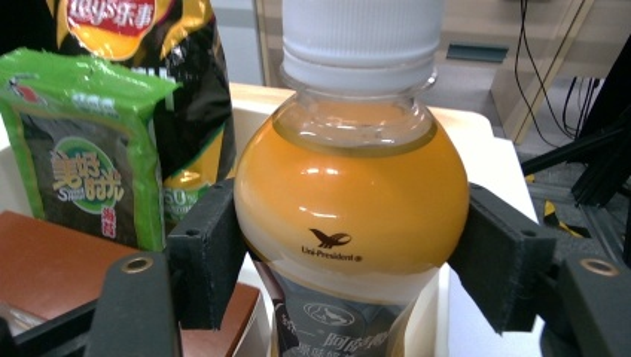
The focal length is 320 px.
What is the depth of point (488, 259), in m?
0.08
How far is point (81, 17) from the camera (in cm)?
20.1
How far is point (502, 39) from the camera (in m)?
1.18
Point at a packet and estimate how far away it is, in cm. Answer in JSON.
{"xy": [78, 103], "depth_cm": 17.5}
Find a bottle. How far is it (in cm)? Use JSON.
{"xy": [351, 188], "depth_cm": 6.6}
